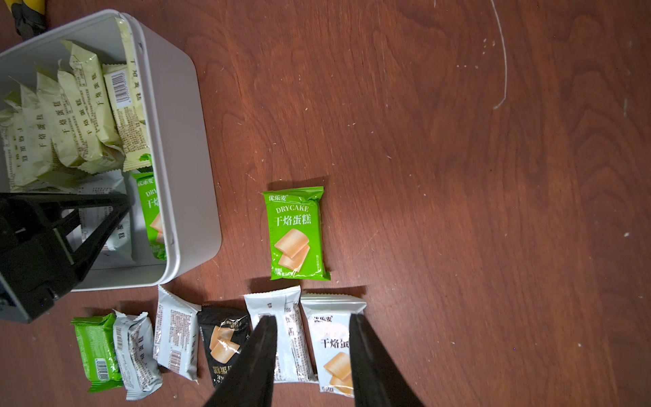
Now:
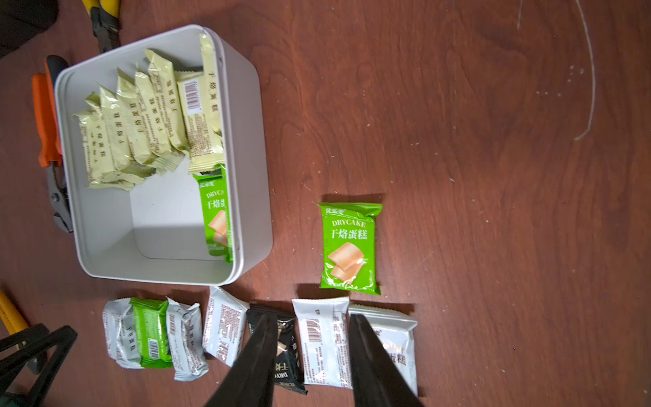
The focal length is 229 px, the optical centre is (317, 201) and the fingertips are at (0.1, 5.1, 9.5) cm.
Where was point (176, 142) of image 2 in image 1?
[104, 138]
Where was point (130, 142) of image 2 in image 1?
[54, 143]
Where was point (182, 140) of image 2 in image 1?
[111, 135]
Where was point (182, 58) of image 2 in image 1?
[110, 51]
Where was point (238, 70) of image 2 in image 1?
[167, 59]
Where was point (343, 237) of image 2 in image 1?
[288, 223]
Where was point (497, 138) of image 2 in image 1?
[425, 112]
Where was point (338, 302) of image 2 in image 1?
[290, 293]
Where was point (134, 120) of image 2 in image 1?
[58, 120]
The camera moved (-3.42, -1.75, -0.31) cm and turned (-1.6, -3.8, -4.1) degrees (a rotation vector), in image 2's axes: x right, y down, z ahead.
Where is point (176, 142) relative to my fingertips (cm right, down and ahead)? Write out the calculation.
Same point in image 1: (104, 138)
Lens distortion: small
Corrected for the turn = (104, 138) rotated by (1.6, 3.8, 4.1) degrees = (134, 121)
Parallax in x = 134 - 176 = -42 px
Pixels from centre = 134 - 317 = -183 px
Depth = (focal length * move right - pixels from centre * move ahead) / parallax = (229 * (-3.42) - (-183) * (-0.31)) / (-42) = (-783.18 - 56.73) / (-42) = -839.91 / (-42) = 20.0 cm
Right of the camera ~ -12.3 cm
Down from the camera ~ -4.8 cm
From the fingertips = (right, down, depth) - fingertips = (-12.3, -4.8, 20.0) - (0.1, 5.1, 9.5) = (-12.4, -9.9, 10.5) cm
Between the fingers? no
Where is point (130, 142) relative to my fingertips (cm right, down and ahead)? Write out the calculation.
Same point in image 1: (54, 143)
Lens distortion: small
Corrected for the turn = (54, 143) rotated by (1.6, 3.8, 4.1) degrees = (89, 123)
Parallax in x = 89 - 130 = -41 px
Pixels from centre = 89 - 317 = -228 px
Depth = (focal length * move right - pixels from centre * move ahead) / parallax = (229 * (-3.42) - (-228) * (-0.31)) / (-41) = (-783.18 - 70.68) / (-41) = -853.86 / (-41) = 20.8 cm
Right of the camera ~ -17.1 cm
Down from the camera ~ -5.0 cm
From the fingertips = (right, down, depth) - fingertips = (-17.1, -5.0, 20.8) - (0.1, 5.1, 9.5) = (-17.2, -10.1, 11.3) cm
Between the fingers? no
